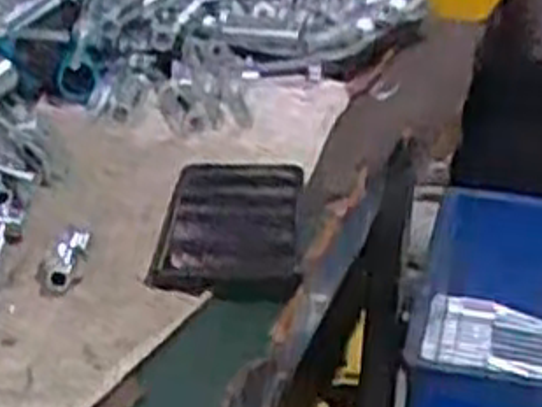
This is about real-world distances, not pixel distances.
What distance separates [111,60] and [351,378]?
0.433 meters

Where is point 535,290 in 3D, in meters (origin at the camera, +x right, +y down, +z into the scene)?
(0.285, 0.094, 1.232)

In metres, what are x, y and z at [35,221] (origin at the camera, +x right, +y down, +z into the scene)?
(-0.132, 0.010, 0.636)

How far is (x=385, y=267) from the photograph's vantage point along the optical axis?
3.791 ft

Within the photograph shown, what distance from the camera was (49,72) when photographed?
2.824ft

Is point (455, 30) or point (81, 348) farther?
point (455, 30)

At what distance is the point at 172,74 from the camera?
92.0cm

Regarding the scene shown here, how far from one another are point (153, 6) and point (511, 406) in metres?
0.433

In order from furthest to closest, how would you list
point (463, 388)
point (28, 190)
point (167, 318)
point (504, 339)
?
point (504, 339), point (463, 388), point (28, 190), point (167, 318)

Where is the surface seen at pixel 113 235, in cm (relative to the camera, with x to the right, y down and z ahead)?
(-8.8, 1.8, 62.7)

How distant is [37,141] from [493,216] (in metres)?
0.628

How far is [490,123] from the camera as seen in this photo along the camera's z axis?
3.789ft

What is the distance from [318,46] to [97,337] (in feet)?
1.589

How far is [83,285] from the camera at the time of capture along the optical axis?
22.30 inches

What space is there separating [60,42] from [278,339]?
0.387 m

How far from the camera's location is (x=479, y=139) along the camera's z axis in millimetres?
1157

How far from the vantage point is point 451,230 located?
1.213 meters

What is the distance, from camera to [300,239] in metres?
0.652

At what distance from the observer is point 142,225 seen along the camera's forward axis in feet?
2.093

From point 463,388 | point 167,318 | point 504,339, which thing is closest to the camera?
point 167,318

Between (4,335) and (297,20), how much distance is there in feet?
1.694

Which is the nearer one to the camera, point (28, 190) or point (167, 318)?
point (167, 318)
